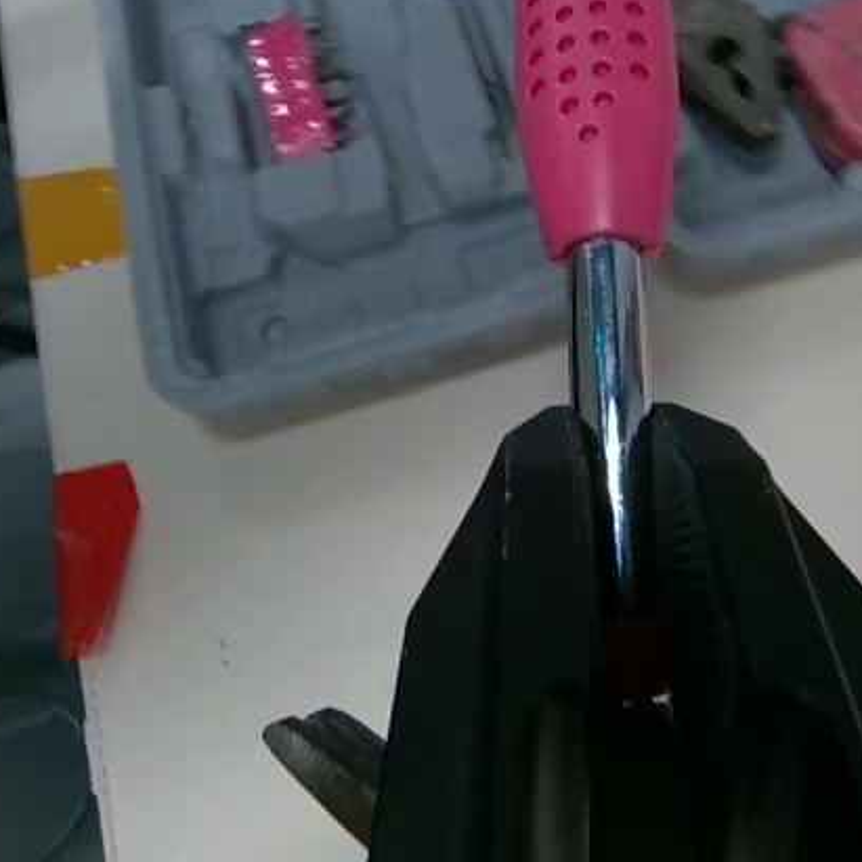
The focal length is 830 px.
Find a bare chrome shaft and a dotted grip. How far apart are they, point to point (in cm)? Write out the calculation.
Bare chrome shaft: at (607, 296), depth ≈ 9.8 cm
Dotted grip: at (596, 97), depth ≈ 10.4 cm
Difference in the image plane ≈ 2.6 cm
Depth difference = 10.4 - 9.8 = 0.6 cm
Total distance = √(difference in the image plane² + depth difference²) = √(2.6² + 0.6²) = 2.7 cm
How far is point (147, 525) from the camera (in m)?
0.208
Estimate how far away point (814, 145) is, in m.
0.212
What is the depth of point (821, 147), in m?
0.211
